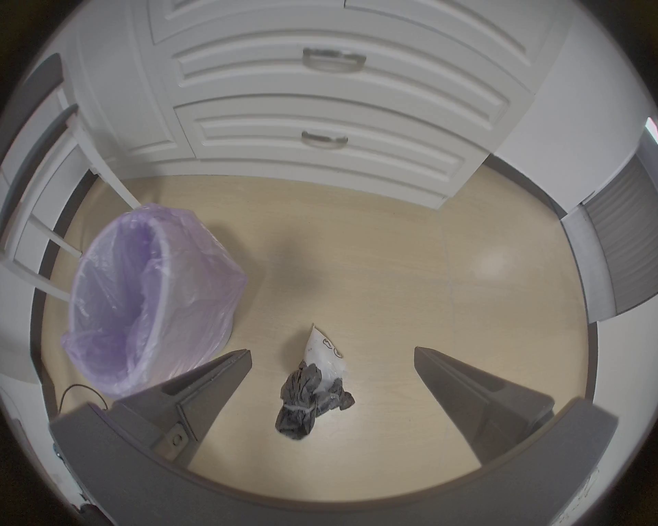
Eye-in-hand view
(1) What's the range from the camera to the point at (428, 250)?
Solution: 47 cm
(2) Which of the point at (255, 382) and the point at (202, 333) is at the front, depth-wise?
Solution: the point at (202, 333)
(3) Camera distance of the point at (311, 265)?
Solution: 42 cm
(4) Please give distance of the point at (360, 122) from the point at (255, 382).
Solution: 59 cm
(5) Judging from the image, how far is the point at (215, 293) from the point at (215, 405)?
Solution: 16 cm
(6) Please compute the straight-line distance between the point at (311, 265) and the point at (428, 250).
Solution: 34 cm
